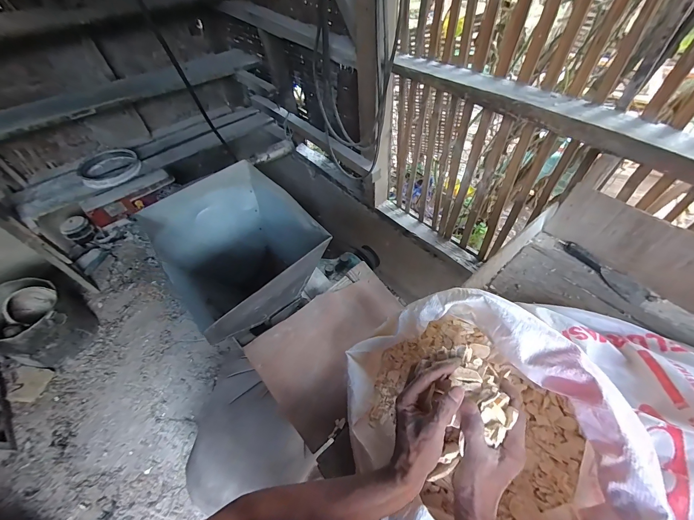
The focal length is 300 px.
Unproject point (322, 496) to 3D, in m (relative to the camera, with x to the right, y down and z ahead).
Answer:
(-0.029, 0.274, 0.347)

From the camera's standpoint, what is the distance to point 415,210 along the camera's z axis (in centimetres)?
133.4

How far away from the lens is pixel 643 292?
691 millimetres

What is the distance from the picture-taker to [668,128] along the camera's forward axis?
58.4 cm

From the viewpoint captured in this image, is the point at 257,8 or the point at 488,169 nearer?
the point at 488,169

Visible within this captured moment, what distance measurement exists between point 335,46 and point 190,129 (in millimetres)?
1122

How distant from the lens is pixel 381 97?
910mm

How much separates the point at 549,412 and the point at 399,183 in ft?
3.222

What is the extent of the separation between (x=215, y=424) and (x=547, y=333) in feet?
3.134

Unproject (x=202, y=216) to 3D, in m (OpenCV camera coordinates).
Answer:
(-0.270, -0.082, 0.561)

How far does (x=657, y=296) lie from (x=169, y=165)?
78.31 inches

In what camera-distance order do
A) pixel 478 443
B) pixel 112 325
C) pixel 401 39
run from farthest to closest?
pixel 112 325 → pixel 401 39 → pixel 478 443

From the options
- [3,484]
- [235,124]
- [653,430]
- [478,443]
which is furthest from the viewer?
[235,124]

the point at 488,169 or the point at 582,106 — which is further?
the point at 488,169

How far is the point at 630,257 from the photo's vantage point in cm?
68.8

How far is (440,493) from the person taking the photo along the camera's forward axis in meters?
0.441

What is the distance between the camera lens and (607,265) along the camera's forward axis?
734 mm

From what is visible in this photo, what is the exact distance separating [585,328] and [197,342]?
5.039 feet

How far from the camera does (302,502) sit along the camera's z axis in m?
0.343

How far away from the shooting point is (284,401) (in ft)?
1.699

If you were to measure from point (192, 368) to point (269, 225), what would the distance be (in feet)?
3.723

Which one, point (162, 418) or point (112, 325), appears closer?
point (162, 418)

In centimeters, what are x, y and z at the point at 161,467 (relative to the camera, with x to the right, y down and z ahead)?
(-72.5, 81.1, 116.9)
